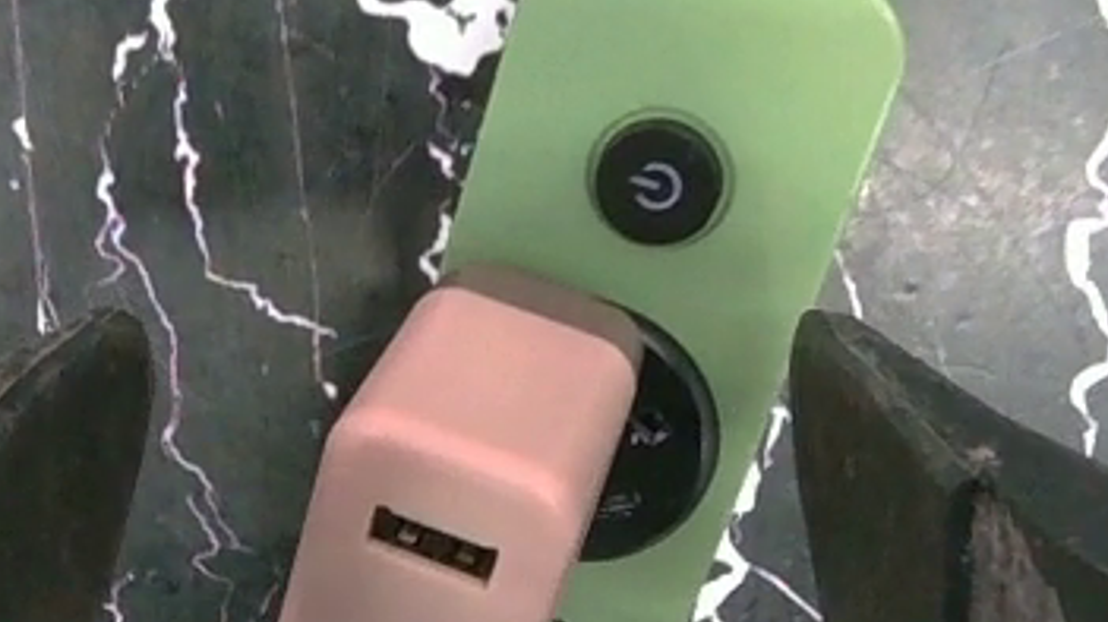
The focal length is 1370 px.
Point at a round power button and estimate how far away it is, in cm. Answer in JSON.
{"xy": [655, 162], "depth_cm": 16.2}
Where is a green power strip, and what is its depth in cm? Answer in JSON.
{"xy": [702, 55], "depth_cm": 15.9}
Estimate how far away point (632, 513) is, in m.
0.175
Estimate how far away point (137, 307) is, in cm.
20.7
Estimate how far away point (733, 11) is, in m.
0.157
